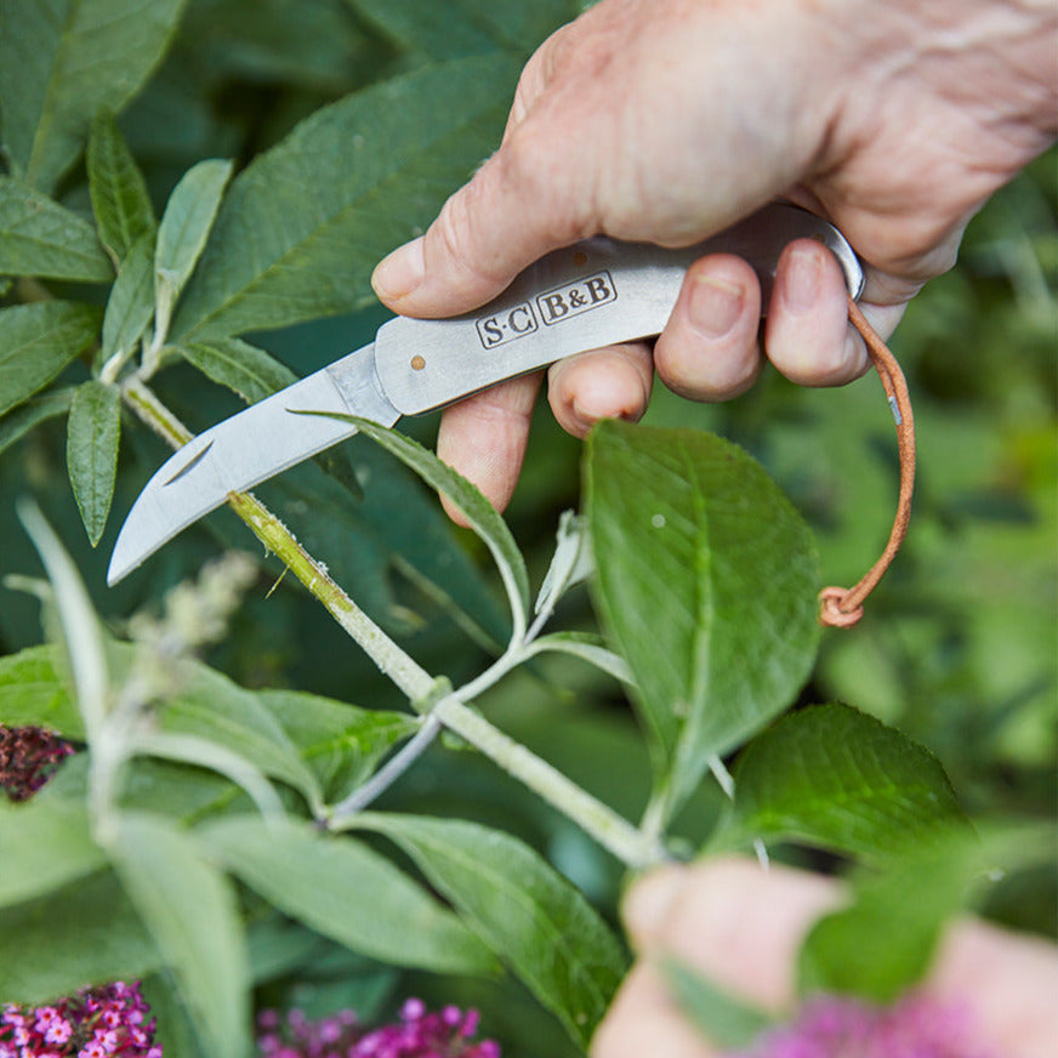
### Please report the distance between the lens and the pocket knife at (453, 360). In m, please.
Around 0.336 m

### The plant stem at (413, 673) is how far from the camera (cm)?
Around 29.2 cm

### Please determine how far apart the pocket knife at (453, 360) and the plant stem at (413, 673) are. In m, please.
Around 0.076 m

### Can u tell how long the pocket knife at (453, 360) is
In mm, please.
Around 160 mm

